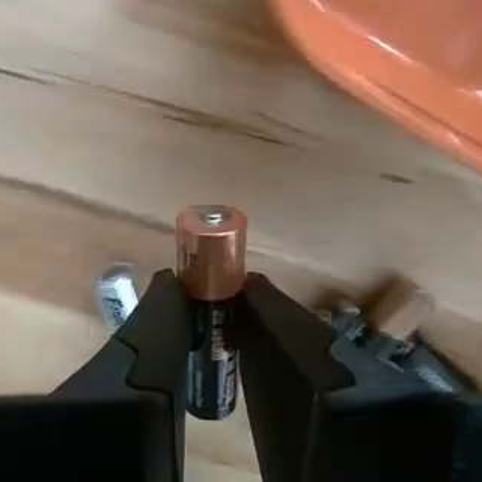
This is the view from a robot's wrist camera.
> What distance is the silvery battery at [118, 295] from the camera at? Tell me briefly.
Looks like 6.7 inches.
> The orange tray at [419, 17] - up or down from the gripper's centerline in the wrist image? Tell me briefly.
Up, as the camera sees it.
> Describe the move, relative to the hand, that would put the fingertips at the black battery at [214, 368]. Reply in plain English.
About 0.1 inches to the left, 0.3 inches down and 0.6 inches back.
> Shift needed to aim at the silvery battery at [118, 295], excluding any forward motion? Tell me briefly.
Shift 1.2 inches to the left and 1.2 inches down.
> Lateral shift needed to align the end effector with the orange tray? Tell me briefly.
2.3 inches to the right, more or less.
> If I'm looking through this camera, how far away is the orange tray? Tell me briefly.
The depth is 5.4 inches.
